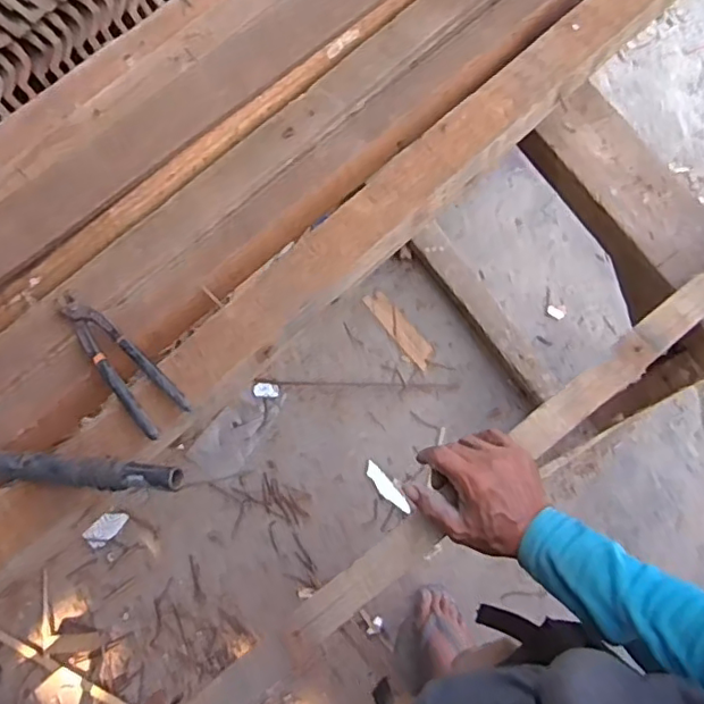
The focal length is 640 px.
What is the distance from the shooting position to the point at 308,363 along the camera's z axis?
59.57 inches

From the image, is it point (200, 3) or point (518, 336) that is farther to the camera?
point (518, 336)

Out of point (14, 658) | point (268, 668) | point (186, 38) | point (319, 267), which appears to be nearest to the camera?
point (268, 668)

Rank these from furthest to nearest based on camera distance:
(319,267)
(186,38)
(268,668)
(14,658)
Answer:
(14,658)
(186,38)
(319,267)
(268,668)

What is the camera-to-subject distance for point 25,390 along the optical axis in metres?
0.686

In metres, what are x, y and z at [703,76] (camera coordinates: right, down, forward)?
(0.985, -0.772, 1.783)

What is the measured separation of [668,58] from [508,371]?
3.517 ft

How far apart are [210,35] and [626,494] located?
1.228 meters

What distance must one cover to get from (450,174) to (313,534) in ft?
3.133

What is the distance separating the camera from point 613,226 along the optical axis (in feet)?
2.593

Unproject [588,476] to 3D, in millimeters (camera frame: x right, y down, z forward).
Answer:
(533, 280, 1431)

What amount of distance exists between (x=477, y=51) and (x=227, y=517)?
108.3 centimetres

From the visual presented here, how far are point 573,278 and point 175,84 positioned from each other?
3.713 ft

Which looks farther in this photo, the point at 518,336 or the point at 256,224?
the point at 518,336

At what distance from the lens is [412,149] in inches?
27.33

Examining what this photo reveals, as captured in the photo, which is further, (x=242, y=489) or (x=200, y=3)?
(x=242, y=489)

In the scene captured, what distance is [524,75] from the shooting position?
2.318 feet

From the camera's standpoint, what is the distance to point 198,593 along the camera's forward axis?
1.379m

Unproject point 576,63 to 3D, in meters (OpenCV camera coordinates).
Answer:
(0.248, -0.320, 0.705)

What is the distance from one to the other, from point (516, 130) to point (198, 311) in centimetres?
39.6

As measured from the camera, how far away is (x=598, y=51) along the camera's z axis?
0.715 metres

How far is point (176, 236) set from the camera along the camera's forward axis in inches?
28.59

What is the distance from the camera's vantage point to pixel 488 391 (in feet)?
4.844
